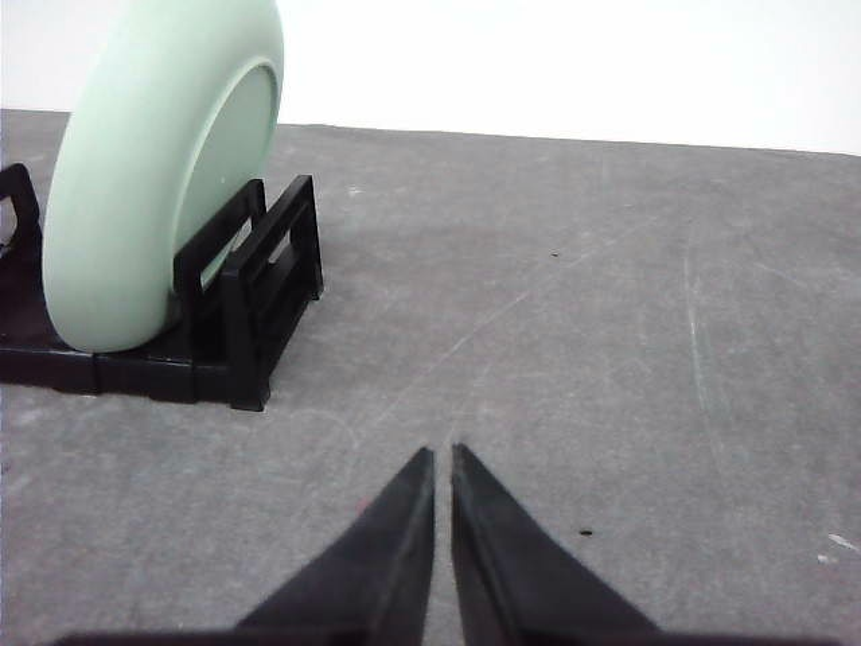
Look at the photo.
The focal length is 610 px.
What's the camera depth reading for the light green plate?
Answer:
Approximately 222mm
